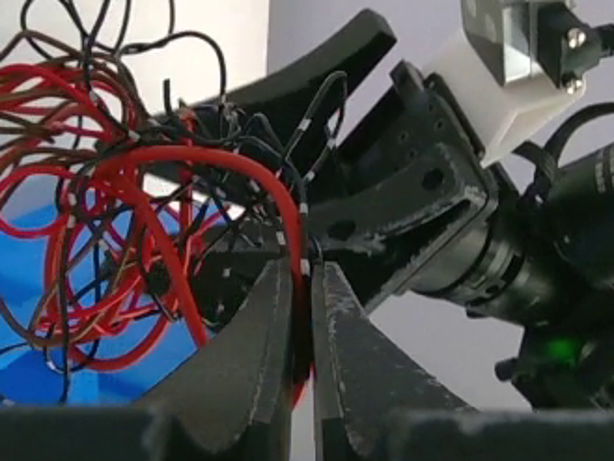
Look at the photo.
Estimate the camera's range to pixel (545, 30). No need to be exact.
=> roughly 23 centimeters
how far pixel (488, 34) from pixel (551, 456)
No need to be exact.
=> roughly 24 centimeters
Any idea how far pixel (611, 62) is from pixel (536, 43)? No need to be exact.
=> roughly 50 centimeters
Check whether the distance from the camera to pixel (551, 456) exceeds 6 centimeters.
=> no
